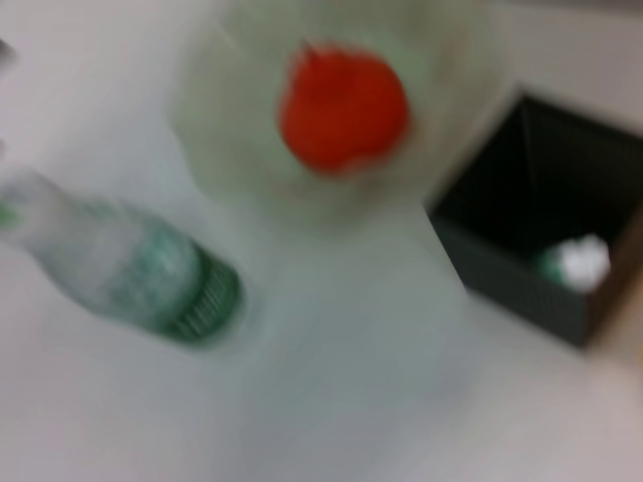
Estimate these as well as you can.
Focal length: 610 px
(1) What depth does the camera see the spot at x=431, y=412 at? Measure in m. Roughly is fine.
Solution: It's about 0.31 m away.
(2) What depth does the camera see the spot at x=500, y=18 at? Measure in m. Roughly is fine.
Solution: It's about 0.39 m away.
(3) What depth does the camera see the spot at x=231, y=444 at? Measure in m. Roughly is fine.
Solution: It's about 0.34 m away.
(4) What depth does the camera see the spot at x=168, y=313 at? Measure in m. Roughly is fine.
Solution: It's about 0.31 m away.
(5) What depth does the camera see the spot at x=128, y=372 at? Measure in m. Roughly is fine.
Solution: It's about 0.38 m away.
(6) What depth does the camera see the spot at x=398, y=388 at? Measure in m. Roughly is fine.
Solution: It's about 0.32 m away.
